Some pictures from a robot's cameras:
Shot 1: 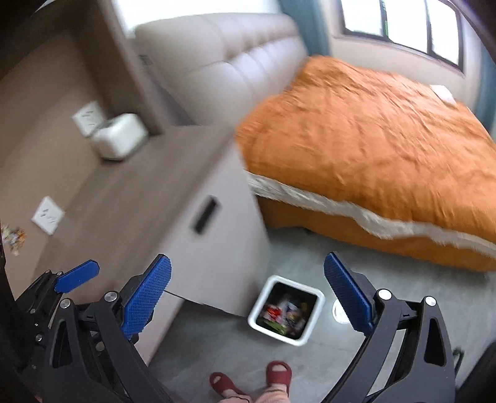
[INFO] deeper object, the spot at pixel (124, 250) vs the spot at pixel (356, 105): the spot at pixel (356, 105)
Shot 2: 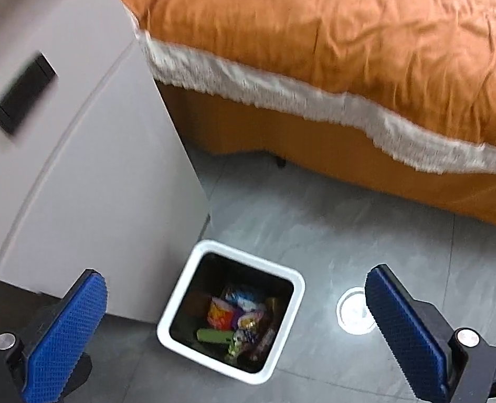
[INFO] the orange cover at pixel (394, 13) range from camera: 49 centimetres
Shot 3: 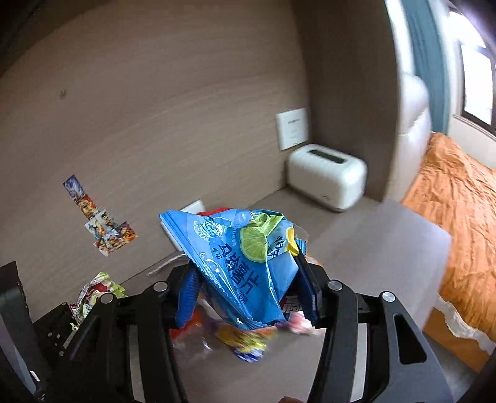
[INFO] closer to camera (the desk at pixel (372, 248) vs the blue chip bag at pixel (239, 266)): the blue chip bag
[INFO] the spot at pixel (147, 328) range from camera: 5 centimetres
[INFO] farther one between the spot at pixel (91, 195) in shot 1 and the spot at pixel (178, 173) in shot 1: the spot at pixel (91, 195) in shot 1
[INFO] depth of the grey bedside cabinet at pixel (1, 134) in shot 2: 22 centimetres
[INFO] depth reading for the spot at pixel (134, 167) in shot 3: 26 centimetres
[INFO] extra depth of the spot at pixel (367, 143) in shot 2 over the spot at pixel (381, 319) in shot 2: 52 centimetres
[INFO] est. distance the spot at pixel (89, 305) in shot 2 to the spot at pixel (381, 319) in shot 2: 10 centimetres
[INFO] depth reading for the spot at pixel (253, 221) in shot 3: 11 centimetres
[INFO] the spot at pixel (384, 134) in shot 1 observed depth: 65 centimetres
